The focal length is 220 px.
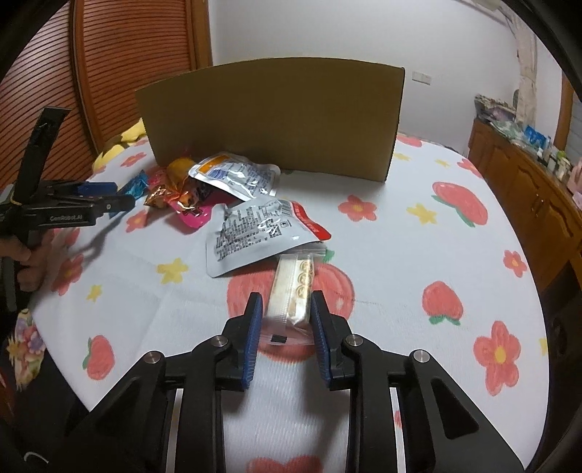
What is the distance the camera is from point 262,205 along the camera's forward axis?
0.16m

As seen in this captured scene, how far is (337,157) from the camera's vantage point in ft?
0.69

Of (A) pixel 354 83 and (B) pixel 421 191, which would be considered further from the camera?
(B) pixel 421 191

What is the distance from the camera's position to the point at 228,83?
0.17 m

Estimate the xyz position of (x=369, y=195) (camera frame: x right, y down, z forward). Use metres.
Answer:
(0.080, -0.042, 0.200)

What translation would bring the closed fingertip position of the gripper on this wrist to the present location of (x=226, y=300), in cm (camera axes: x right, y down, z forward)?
(-3.7, 0.1, 0.3)

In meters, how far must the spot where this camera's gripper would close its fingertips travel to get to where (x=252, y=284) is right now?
0.03

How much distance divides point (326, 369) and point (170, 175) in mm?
216

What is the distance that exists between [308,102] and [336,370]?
0.654 ft

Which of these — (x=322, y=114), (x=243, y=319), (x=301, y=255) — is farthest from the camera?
(x=322, y=114)

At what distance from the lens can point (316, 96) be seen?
16.7cm

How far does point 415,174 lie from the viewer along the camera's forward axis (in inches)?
9.03

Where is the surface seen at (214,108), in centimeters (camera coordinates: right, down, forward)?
(-7.4, -13.7, 19.6)

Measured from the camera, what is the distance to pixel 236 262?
0.464 ft

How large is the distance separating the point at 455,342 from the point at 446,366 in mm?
18

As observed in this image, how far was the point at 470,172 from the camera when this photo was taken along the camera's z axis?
24.1 centimetres

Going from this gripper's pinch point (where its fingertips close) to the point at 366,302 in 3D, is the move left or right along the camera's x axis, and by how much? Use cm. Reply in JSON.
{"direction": "right", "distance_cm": 4.8}

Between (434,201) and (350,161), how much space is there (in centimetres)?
9.9

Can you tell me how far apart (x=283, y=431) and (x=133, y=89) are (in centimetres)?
114.8

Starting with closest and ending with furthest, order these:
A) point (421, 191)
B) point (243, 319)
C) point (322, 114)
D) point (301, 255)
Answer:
point (243, 319)
point (301, 255)
point (322, 114)
point (421, 191)

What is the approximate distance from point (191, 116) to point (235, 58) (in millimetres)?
2163

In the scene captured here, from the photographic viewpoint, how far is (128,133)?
536 mm

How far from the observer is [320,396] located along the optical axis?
0.09 metres

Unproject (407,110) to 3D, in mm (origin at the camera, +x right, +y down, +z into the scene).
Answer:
(1083, -1153, 1524)

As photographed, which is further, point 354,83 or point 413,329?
point 354,83

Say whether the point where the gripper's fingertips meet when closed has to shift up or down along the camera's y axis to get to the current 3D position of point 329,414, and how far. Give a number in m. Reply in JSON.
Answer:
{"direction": "down", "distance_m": 0.048}

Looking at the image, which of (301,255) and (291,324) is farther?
(301,255)
